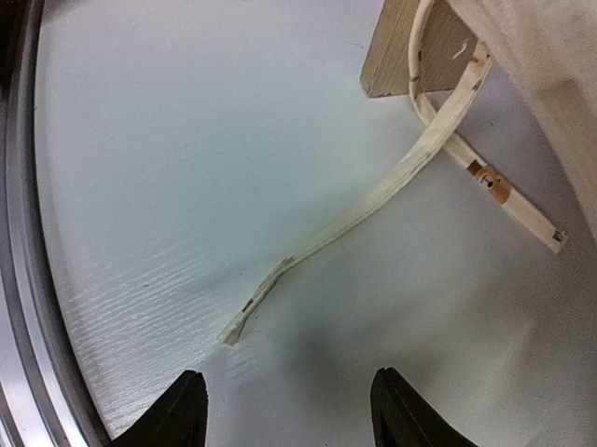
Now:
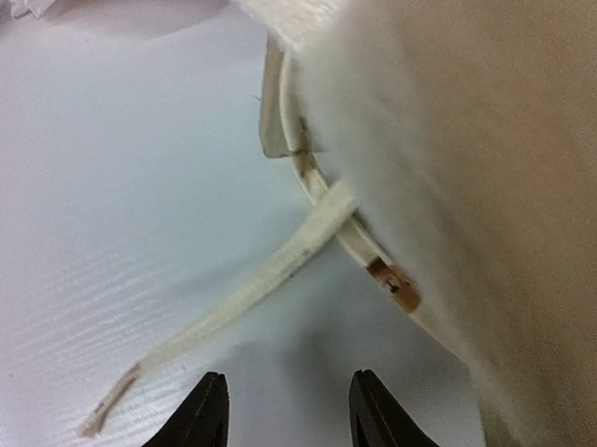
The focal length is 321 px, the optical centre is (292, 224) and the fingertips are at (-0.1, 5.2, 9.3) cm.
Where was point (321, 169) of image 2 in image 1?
[428, 99]
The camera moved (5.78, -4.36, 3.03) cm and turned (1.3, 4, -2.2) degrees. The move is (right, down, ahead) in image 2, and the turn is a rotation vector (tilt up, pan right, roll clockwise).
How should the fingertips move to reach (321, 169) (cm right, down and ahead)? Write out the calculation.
In image 1: (428, 99)
Lens distortion: too large to triangulate
Depth by eye ≈ 14.4 cm
Right of the camera = (x − centre x) × depth ÷ focal length = (321 − 292) × 14.4 ÷ 321 = 1.3 cm
Down from the camera = (y − centre y) × depth ÷ focal length = (169 − 224) × 14.4 ÷ 321 = -2.5 cm
From the fingertips = (right, down, depth) − fingertips = (1.3, -2.5, 14.4) − (-0.1, 5.2, 9.3) = (1.4, -7.7, 5.1) cm
Between the fingers? no
